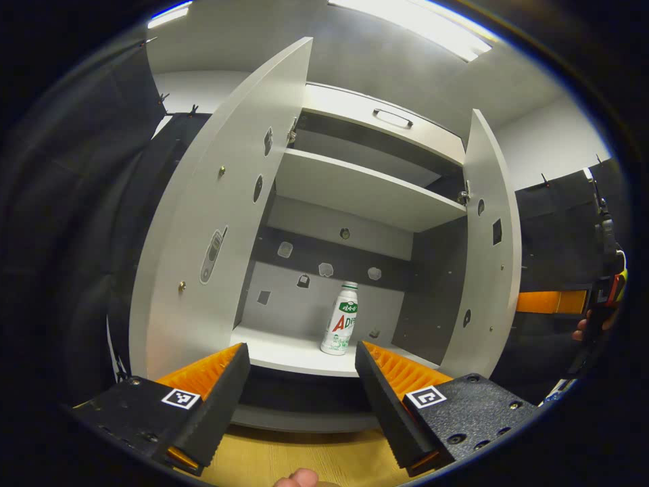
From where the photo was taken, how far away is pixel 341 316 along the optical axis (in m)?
0.446

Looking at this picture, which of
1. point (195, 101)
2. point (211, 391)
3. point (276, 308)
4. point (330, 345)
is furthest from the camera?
point (195, 101)

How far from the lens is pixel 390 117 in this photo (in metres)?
0.459

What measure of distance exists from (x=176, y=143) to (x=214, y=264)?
3.327ft

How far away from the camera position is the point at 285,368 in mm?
319

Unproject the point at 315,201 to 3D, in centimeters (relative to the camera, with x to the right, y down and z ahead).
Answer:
(-2.6, -14.0, 62.7)

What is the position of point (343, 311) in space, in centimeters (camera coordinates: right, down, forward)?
(4.4, 16.7, 44.8)

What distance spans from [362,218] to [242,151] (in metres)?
0.546

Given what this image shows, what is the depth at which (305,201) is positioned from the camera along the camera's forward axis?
2.112 feet

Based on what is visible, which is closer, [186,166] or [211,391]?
[211,391]

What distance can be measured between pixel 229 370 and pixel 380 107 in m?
0.655

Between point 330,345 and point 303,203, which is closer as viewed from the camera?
point 330,345

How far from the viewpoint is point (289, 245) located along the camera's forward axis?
24.49 inches

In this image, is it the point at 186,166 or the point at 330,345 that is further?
the point at 330,345

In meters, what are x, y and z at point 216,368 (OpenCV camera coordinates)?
(-0.061, 0.083, 0.095)

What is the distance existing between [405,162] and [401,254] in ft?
1.088

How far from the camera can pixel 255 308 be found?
1.883ft

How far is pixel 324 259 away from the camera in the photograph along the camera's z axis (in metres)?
0.636

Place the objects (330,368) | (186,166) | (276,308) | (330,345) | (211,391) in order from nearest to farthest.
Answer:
(211,391) < (186,166) < (330,368) < (330,345) < (276,308)

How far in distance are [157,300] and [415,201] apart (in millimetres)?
520

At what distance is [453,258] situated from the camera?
1.557 ft

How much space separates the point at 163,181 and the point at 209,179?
88.3cm

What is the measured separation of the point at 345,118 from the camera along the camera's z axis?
0.433 meters
